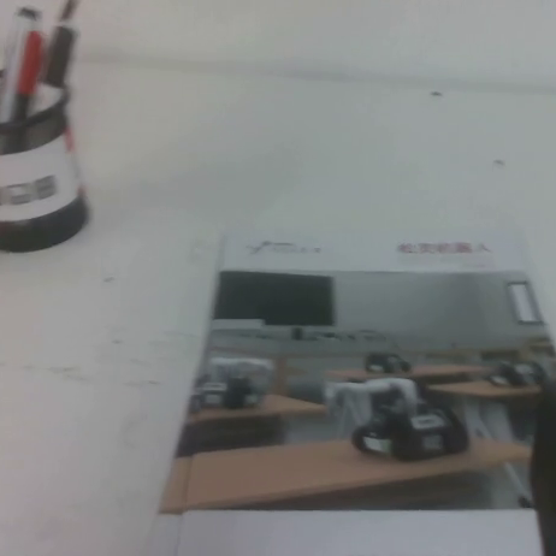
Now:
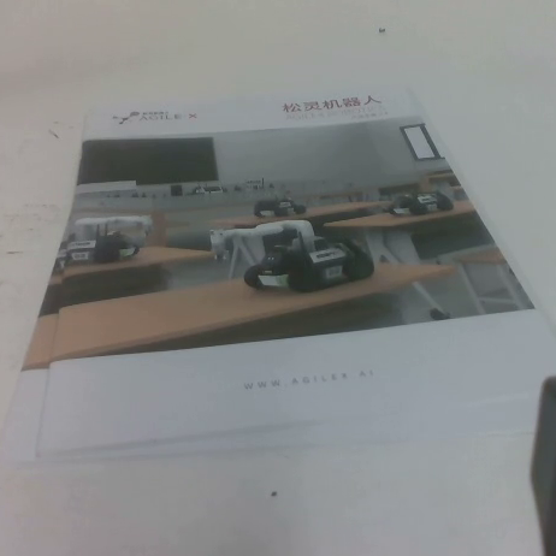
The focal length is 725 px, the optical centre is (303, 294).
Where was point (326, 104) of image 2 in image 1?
[439, 247]
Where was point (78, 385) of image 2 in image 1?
[206, 535]
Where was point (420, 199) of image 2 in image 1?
[518, 368]
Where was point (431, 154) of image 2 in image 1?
[533, 318]
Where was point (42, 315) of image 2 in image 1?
[177, 457]
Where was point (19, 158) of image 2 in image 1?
[165, 283]
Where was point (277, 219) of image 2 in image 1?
[385, 376]
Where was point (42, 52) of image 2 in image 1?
[187, 165]
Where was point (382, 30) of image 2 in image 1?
[498, 163]
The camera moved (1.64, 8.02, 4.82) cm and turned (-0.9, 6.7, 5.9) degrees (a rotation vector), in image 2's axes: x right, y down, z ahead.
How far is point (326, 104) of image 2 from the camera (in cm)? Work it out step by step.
Same point in image 1: (439, 247)
Lens distortion: small
With the camera's turn undone = (439, 247) rotated by (0.9, -6.7, -5.9) degrees = (347, 227)
Shift in y = 227 - 104 = 123 px
Pixels from centre = 227 - 294 = -67 px
Depth = (focal length * move down - pixels from centre * move ahead) / shift = (725 * 8.02 - (-67) * 4.82) / 123 = (5814.5 - (-322.94)) / 123 = 6137.44 / 123 = 49.9 cm
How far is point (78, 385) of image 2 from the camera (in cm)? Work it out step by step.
Same point in image 1: (206, 535)
Lens distortion: small
With the camera's turn undone = (206, 535) rotated by (0.9, -6.7, -5.9) degrees = (144, 540)
Shift in y = 540 - 385 = 155 px
Pixels from centre = 540 - 294 = 246 px
Depth = (focal length * move down - pixels from centre * move ahead) / shift = (725 * 8.02 - 246 * 4.82) / 155 = (5814.5 - 1185.72) / 155 = 4628.78 / 155 = 29.9 cm
